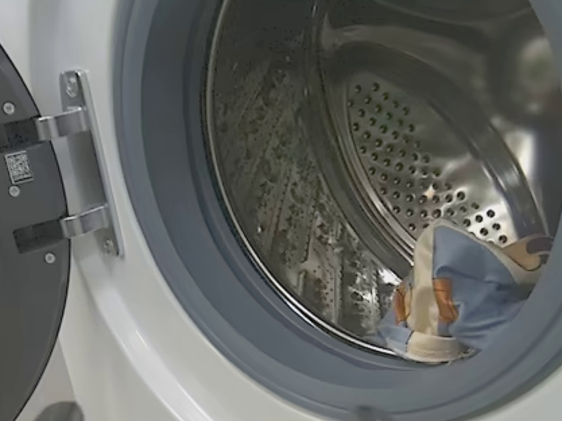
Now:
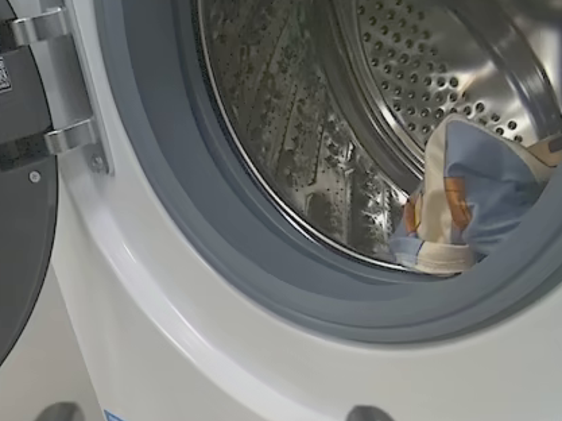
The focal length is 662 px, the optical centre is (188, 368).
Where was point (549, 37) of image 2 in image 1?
[524, 137]
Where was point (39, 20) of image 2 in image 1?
[61, 118]
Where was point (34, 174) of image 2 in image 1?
[49, 256]
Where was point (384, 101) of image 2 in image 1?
[372, 186]
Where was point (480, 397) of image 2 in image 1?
out of view
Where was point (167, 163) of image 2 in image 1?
[176, 251]
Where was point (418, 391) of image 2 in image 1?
out of view
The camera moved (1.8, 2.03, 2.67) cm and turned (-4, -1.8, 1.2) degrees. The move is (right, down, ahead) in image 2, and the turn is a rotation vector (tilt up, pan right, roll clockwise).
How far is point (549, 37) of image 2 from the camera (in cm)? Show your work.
In image 1: (524, 137)
Lens distortion: too large to triangulate
Depth by eye ≈ 56.2 cm
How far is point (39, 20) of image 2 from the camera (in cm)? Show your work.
In image 1: (61, 118)
Lens distortion: small
With the camera's turn undone = (61, 118) rotated by (4, 1.8, -1.2) degrees = (73, 68)
Disparity in y = 68 - 20 = 48 px
Pixels from centre = 68 - 368 = -300 px
Depth = (focal length * move down - pixels from centre * move ahead) / disparity = (662 * 2.03 - (-300) * 2.67) / 48 = (1343.86 - (-801)) / 48 = 2144.86 / 48 = 44.7 cm
